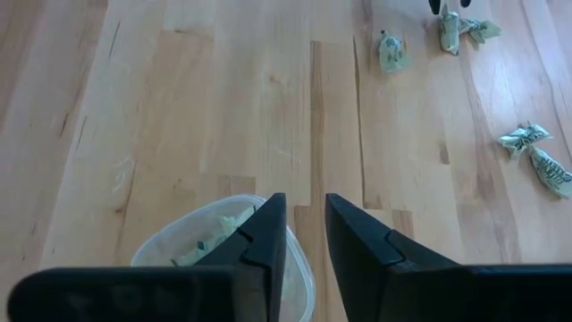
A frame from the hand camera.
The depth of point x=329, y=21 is 28.3 cm.
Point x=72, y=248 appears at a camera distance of 18.6 cm.
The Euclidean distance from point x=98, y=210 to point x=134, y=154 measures 4.5 cm.
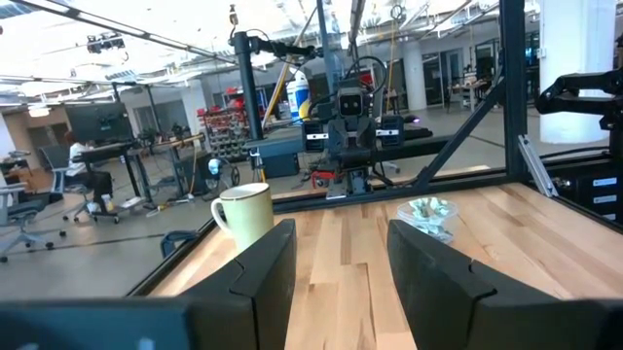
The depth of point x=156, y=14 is 385.5 cm.
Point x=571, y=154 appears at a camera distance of 71.0 cm.
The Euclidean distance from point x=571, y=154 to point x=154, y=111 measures 442.8 cm.
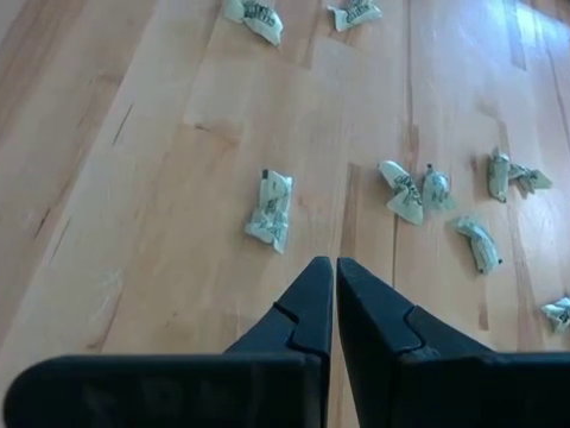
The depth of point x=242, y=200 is 26.9 cm.
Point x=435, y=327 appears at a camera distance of 6.7 cm.
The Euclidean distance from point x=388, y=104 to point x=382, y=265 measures 15.5 cm.
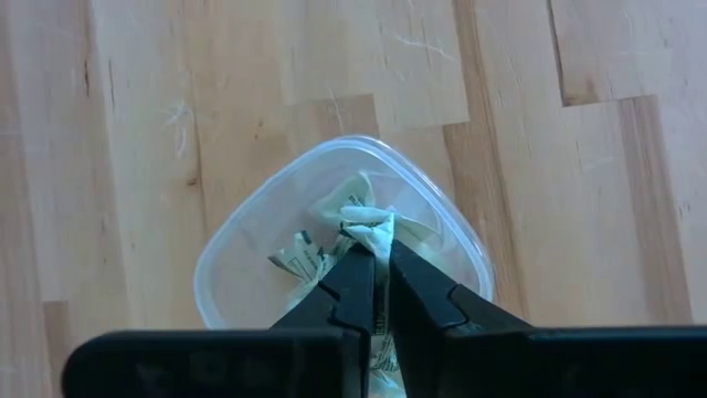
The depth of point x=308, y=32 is 17.3 cm.
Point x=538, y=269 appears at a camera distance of 16.6 cm.
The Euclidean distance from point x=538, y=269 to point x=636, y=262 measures 4.5 cm.
